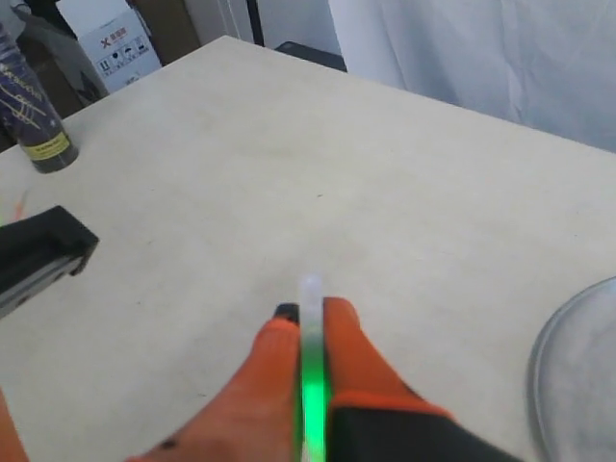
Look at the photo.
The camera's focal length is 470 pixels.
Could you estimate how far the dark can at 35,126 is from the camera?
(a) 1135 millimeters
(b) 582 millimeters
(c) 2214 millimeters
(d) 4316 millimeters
(b)
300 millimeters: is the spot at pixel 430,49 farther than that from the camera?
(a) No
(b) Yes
(b)
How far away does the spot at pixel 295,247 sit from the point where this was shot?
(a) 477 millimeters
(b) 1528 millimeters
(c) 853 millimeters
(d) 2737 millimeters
(a)
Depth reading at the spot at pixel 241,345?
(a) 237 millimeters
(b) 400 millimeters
(b)
